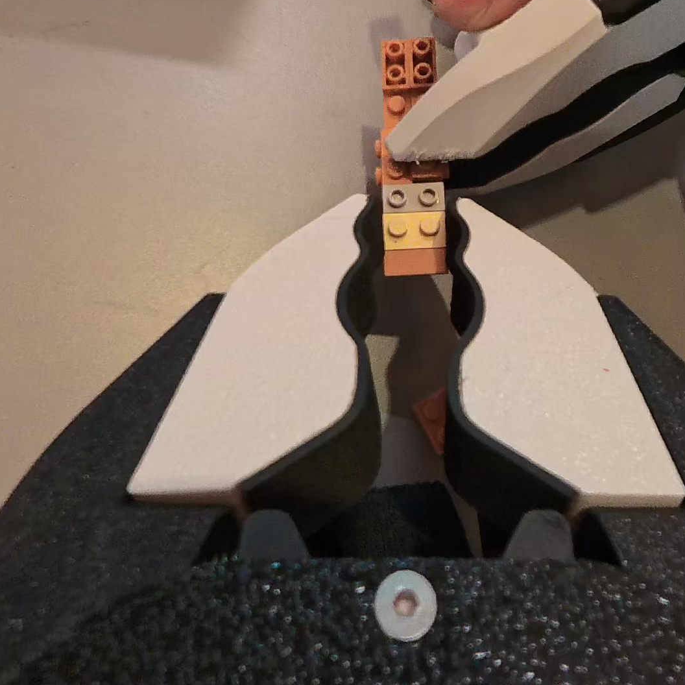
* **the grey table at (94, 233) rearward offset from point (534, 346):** 0.076 meters
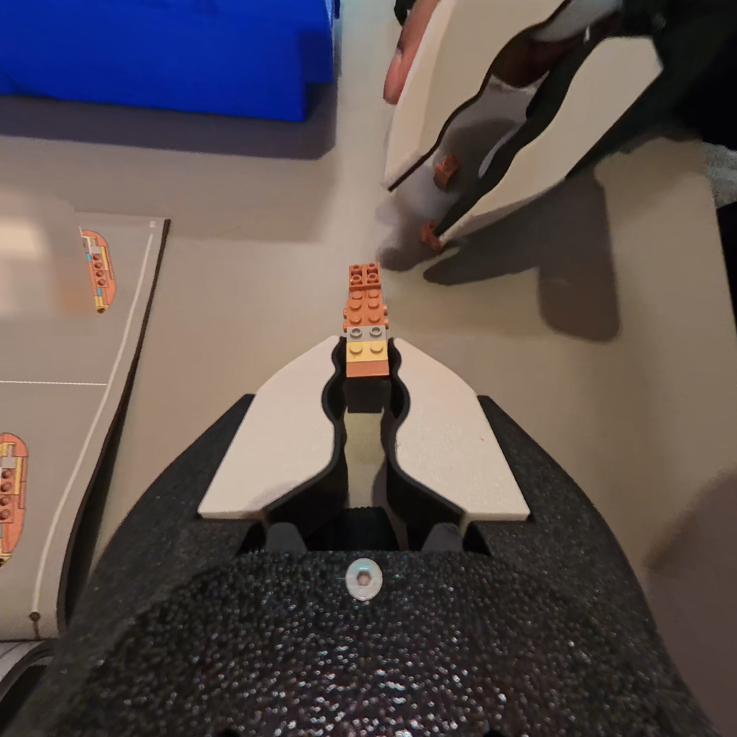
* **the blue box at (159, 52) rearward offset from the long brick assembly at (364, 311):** 0.027 meters
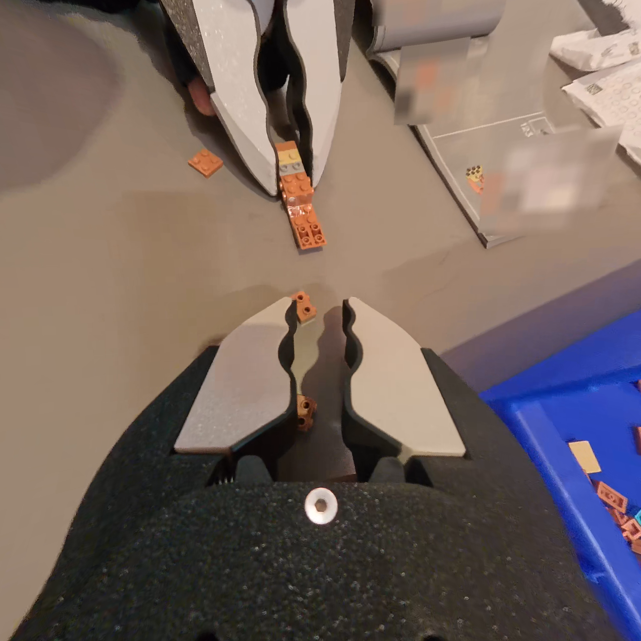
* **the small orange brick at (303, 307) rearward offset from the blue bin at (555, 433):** 0.051 meters
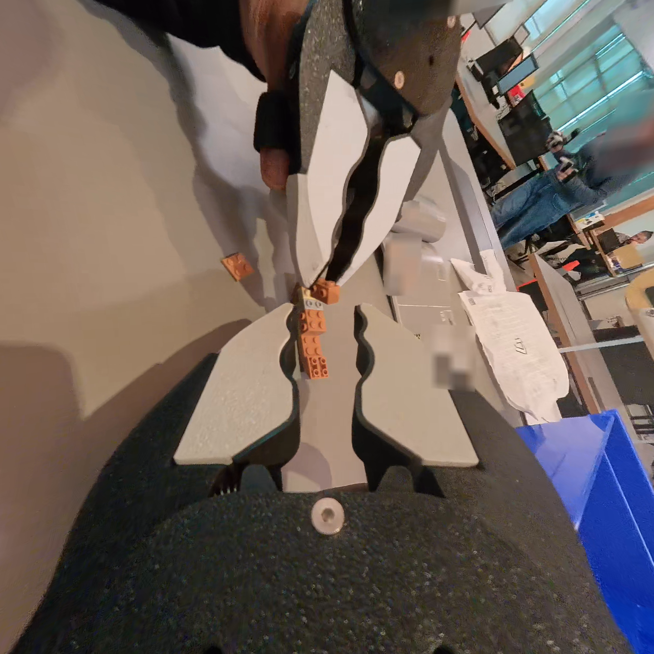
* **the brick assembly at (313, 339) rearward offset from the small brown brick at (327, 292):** 0.050 meters
